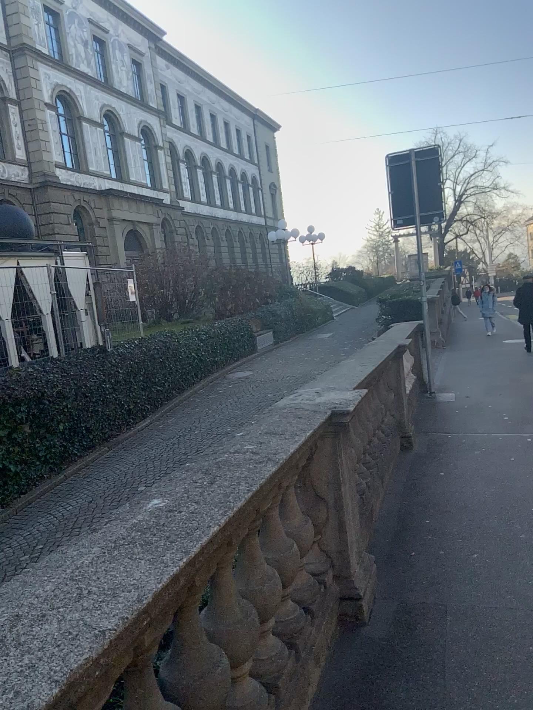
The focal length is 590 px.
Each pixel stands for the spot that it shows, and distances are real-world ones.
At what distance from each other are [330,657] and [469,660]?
58 cm

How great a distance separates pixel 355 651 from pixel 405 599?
1.68 feet

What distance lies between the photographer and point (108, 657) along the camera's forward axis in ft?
3.33

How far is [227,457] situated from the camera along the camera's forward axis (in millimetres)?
1897

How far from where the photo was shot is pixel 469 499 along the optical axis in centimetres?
427

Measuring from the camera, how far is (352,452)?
11.8ft

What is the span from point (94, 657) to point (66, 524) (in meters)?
0.57

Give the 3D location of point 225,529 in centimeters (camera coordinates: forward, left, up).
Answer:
(149, 10, -46)

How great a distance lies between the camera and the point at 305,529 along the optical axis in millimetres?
2654

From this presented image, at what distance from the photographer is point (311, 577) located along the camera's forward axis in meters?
2.68

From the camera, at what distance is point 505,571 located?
10.5 ft

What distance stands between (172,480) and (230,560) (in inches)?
14.2

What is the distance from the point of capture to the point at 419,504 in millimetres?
4238

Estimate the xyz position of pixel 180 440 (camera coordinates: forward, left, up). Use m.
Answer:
(2.21, 0.32, -0.35)

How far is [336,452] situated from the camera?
286cm

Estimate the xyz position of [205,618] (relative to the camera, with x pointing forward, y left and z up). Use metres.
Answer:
(1.77, 0.18, -0.82)

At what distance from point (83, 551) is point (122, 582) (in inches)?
6.9
